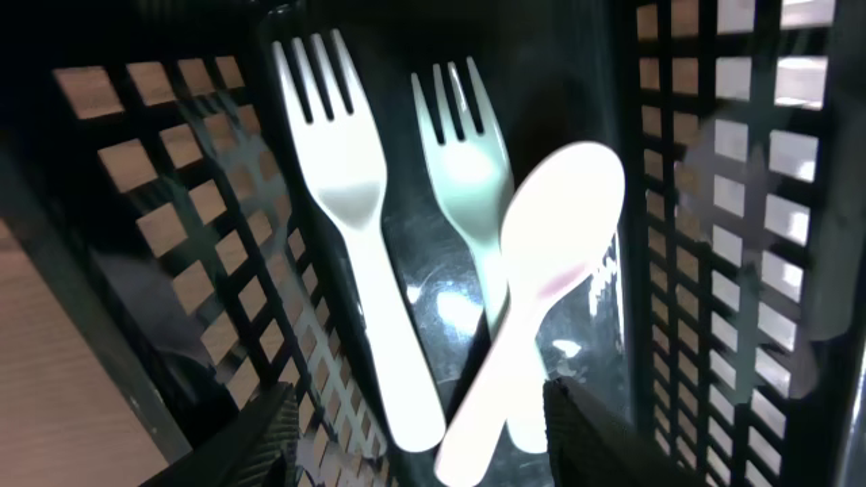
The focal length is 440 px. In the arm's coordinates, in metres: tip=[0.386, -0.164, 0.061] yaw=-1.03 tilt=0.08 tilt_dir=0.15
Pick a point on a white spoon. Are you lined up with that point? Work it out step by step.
White spoon: pixel (566, 203)
Where the gripper would land: (429, 269)
Gap right in the image ≈ 0.041 m
Gap up in the image ≈ 0.029 m
Image right, in the arm's axes = (cos(yaw), sin(yaw)) = (cos(-1.03), sin(-1.03)) = (0.515, -0.857)
Image up, in the arm's axes = (-sin(yaw), cos(yaw)) = (0.857, 0.515)
Move = gap right · image right + gap up · image up = 0.041 · (0.515, -0.857) + 0.029 · (0.857, 0.515) = (0.046, -0.020) m
Target = tip + move = (0.386, -0.164) + (0.046, -0.020) = (0.432, -0.184) m
Length of the move = √(0.046² + (-0.020)²) = 0.050 m
Lined up (within 0.02 m)? 0.050 ≥ 0.02, so no
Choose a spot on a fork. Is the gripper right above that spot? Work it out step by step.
Fork: pixel (338, 146)
Where the gripper would land: (429, 269)
Gap right in the image ≈ -0.028 m
Gap up in the image ≈ 0.043 m
Image right, in the arm's axes = (cos(yaw), sin(yaw)) = (cos(-1.03), sin(-1.03)) = (0.515, -0.857)
Image up, in the arm's axes = (-sin(yaw), cos(yaw)) = (0.857, 0.515)
Move = gap right · image right + gap up · image up = -0.028 · (0.515, -0.857) + 0.043 · (0.857, 0.515) = (0.022, 0.046) m
Target = tip + move = (0.386, -0.164) + (0.022, 0.046) = (0.408, -0.118) m
Length of the move = √(0.022² + 0.046²) = 0.051 m
Lined up (within 0.02 m)? 0.051 ≥ 0.02, so no
